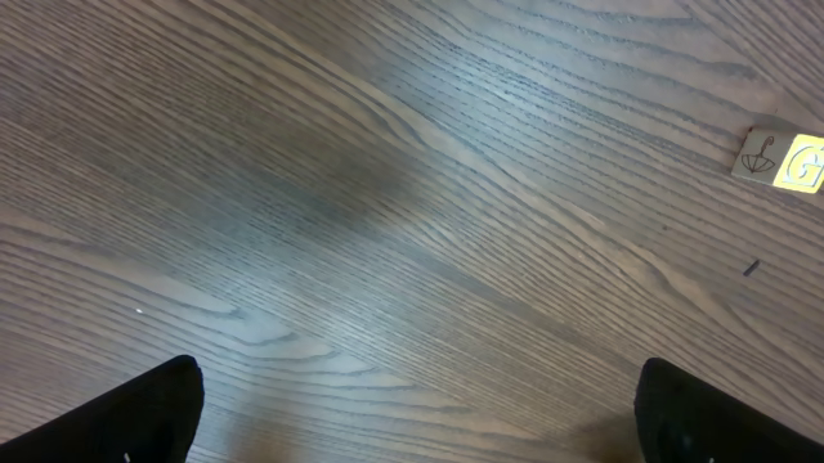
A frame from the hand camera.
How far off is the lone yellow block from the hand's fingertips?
258 mm

